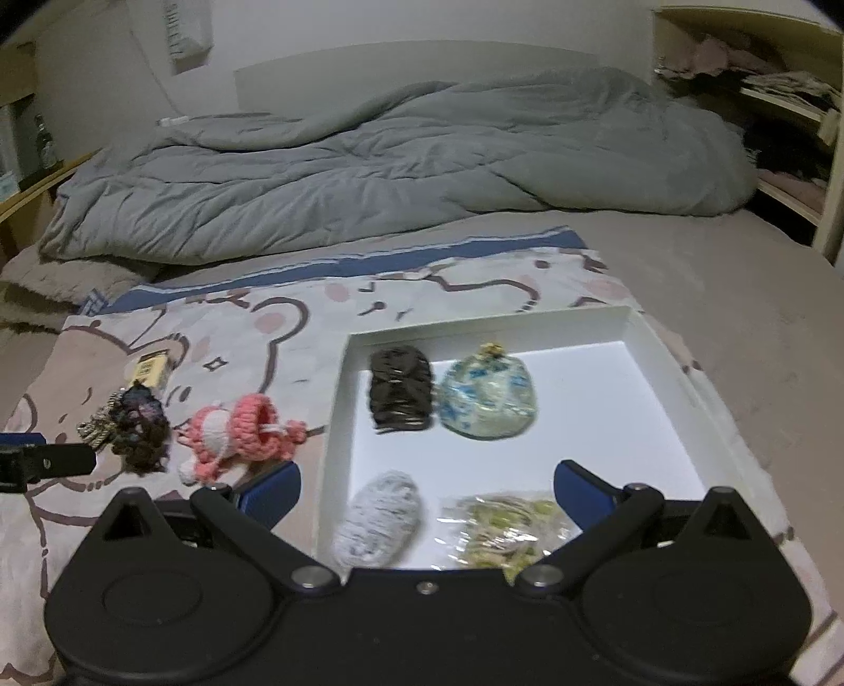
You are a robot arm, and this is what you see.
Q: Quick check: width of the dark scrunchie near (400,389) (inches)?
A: Around 2 in
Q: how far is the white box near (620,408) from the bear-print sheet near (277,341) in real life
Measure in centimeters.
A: Around 40 cm
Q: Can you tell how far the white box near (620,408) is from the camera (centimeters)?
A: Around 35 cm
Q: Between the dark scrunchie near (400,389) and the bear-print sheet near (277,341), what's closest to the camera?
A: The dark scrunchie
